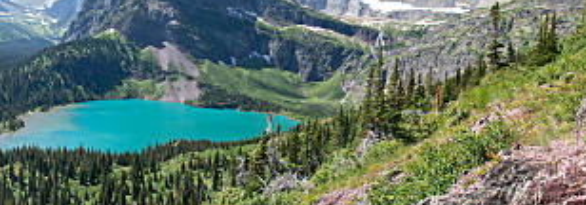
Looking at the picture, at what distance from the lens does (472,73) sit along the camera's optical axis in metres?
83.5

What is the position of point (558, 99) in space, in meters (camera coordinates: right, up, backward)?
(10.08, 0.19, -20.37)

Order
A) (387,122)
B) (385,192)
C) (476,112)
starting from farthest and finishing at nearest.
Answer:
(387,122) → (476,112) → (385,192)

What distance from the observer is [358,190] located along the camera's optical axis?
67.8 ft

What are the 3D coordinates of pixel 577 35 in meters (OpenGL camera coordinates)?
(26.84, 6.76, -50.44)

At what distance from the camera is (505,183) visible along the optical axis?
41.7 feet

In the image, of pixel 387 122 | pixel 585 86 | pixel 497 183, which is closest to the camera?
pixel 497 183

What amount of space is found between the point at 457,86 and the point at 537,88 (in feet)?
185

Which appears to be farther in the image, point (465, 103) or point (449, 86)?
point (449, 86)

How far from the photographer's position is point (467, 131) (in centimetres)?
2188

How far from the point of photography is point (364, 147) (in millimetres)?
35913

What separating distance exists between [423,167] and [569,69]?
15434mm

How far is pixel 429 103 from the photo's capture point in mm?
66476

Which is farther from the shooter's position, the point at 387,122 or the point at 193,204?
the point at 193,204

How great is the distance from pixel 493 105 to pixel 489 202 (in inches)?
620

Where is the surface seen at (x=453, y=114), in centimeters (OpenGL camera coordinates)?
(924, -65, -3012)

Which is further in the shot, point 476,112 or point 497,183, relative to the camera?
point 476,112

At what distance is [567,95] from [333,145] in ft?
184

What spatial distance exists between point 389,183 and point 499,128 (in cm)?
458

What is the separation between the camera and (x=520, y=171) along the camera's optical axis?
505 inches

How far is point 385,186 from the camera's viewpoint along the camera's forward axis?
1831cm

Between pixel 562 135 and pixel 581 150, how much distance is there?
7.15ft

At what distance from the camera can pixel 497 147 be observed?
17.2 metres
